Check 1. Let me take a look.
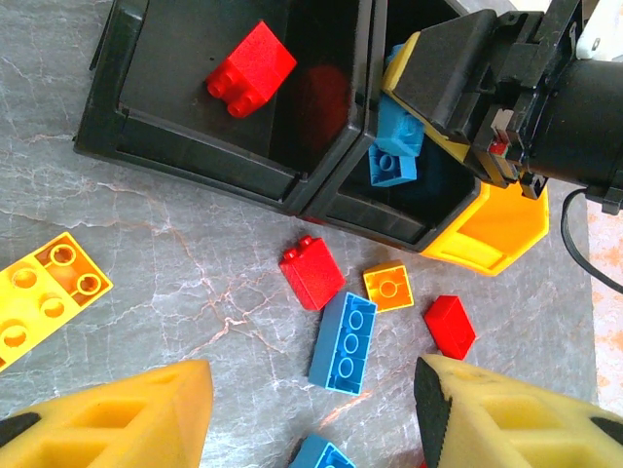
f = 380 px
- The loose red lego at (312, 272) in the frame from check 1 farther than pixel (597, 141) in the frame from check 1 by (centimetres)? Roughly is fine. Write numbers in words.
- nine centimetres
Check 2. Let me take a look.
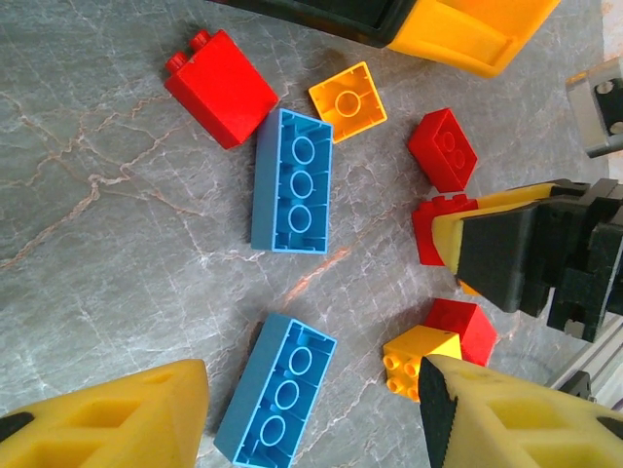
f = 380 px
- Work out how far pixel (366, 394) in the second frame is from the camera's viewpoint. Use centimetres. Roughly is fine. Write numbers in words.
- twenty-four centimetres
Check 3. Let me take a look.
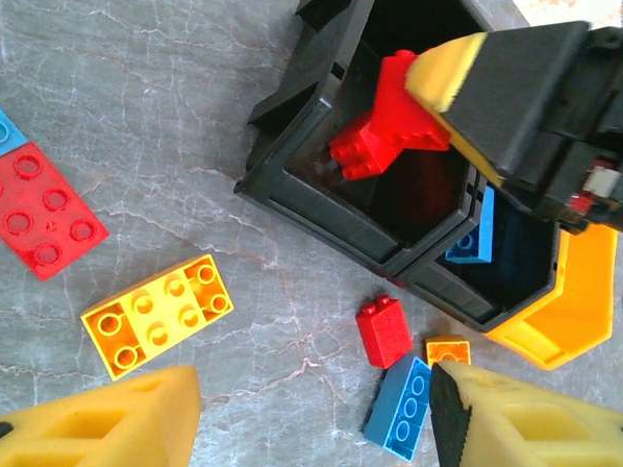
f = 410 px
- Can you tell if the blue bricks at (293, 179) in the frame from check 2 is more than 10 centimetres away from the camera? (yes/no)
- yes
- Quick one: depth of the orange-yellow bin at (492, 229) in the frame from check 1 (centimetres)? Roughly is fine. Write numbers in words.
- thirty-eight centimetres
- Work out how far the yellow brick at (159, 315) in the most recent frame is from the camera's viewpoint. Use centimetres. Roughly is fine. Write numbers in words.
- nineteen centimetres
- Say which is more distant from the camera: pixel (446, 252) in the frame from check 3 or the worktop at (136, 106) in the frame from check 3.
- pixel (446, 252) in the frame from check 3
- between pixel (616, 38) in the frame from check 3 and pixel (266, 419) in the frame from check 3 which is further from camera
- pixel (266, 419) in the frame from check 3
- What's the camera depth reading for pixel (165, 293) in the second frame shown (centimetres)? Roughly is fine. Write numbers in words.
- sixteen centimetres
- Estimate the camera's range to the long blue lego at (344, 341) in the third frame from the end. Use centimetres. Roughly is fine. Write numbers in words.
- twenty-five centimetres
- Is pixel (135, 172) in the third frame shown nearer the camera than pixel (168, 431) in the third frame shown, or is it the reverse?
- pixel (168, 431) in the third frame shown
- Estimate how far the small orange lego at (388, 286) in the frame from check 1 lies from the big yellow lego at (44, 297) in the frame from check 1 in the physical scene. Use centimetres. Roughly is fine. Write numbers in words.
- twenty-two centimetres
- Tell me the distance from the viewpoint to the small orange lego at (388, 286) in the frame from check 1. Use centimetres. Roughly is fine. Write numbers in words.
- twenty-nine centimetres
